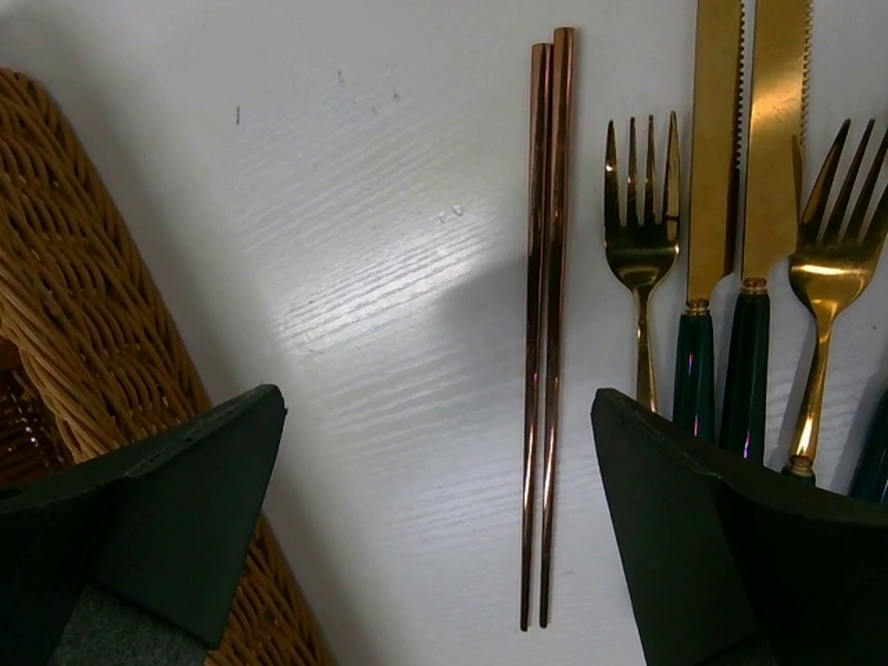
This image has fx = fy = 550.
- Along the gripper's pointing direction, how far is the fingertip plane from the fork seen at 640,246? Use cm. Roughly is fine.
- 6 centimeters.
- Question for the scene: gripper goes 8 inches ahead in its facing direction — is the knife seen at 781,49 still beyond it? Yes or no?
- No.
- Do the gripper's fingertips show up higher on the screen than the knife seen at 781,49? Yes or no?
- No.
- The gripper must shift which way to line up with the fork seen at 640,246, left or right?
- Right.
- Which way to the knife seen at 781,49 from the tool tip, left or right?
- Right.
